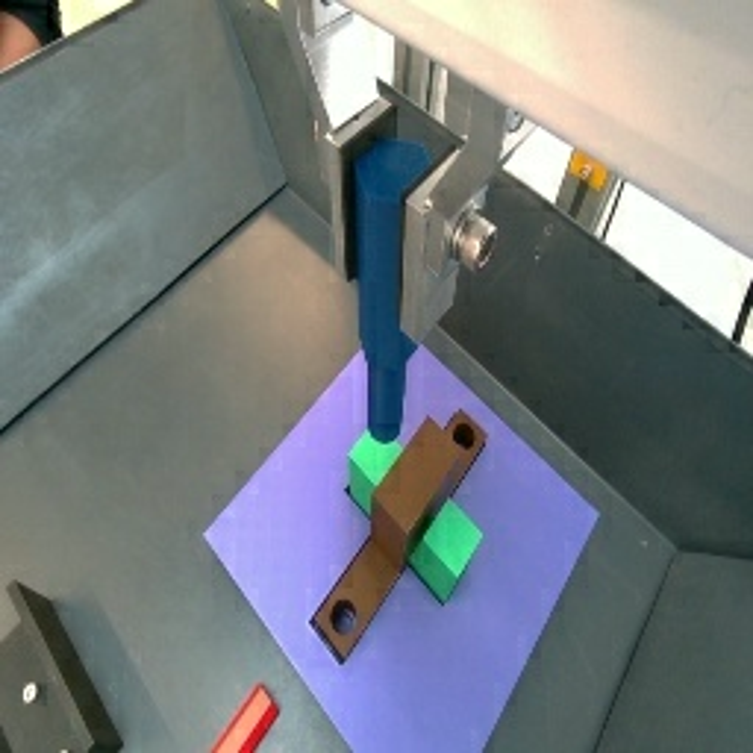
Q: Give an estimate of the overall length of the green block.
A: My estimate is 5.6 cm.
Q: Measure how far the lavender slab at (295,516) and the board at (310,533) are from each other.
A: roughly 1.7 cm
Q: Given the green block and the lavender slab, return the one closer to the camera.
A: the green block
